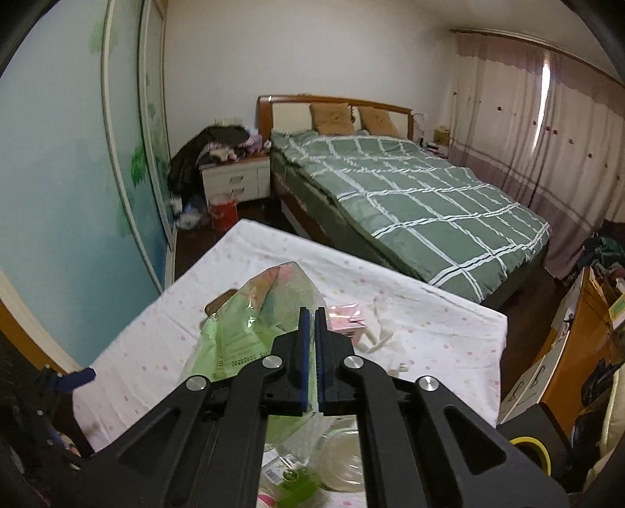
Can you estimate how far the spot at pixel column 193, row 249 is from the spot at pixel column 427, row 219 in m?
=> 1.64 meters
In this picture, how far from the camera is the spot at pixel column 341, row 92 in m?
=> 2.16 meters
How far away does the spot at pixel column 193, row 249 sit from the point where this was shot in m?
=> 1.74 meters
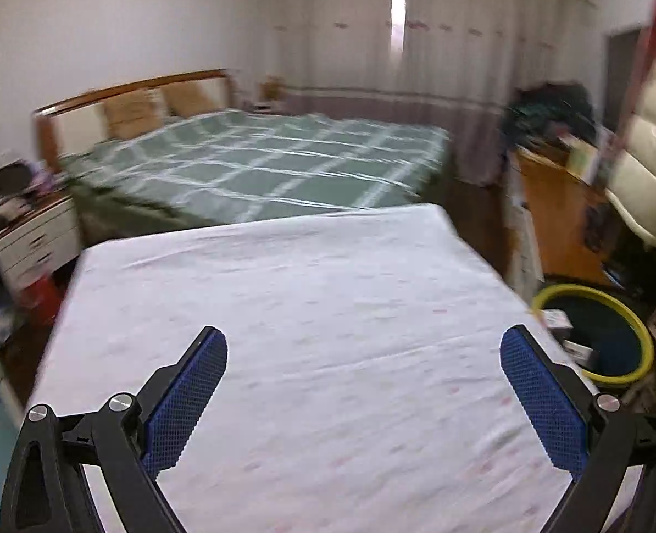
Can you estimate how far the spot at pixel column 282, row 53 is from the spot at pixel column 229, row 10 in m?
=> 0.79 meters
In this picture, how far from the camera is the spot at pixel column 578, row 355 in m?
=> 0.43 meters
How far away does the spot at pixel column 443, row 84 sit from the point where this was shot in m?
=> 2.66 meters
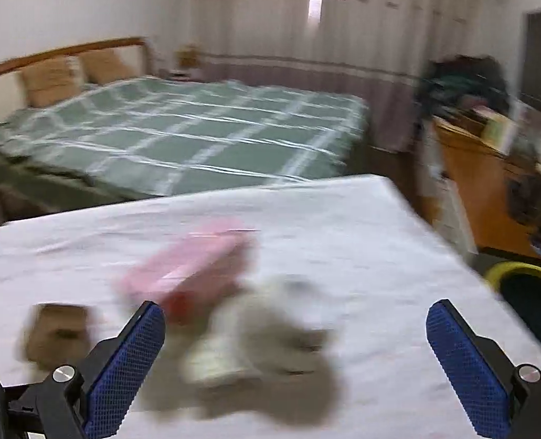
Can you estimate how far the spot at pixel column 254, row 18 is from the spot at pixel column 480, row 158 in m?
=> 2.62 meters
In this picture, how far from the camera is the spot at pixel column 34, row 274 in m?
=> 0.32 meters
How far away does the spot at pixel column 455, row 173 sit from the point where this was shot in m?
=> 1.15 meters
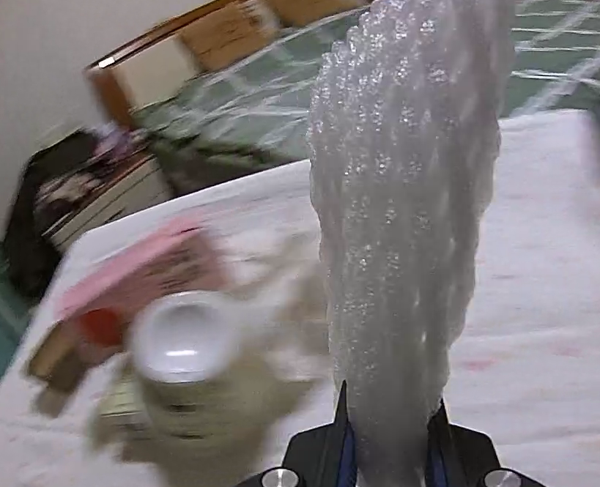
Can you estimate how far the spot at pixel column 39, row 218 is from the spot at pixel column 530, row 73 in m?
=> 2.02 meters
In this picture, how far from the camera is the spot at pixel column 256, row 219 in m?
=> 0.44 meters
How far away does the spot at pixel column 39, row 218 sit from the point where this was shot in m?
=> 1.86 meters
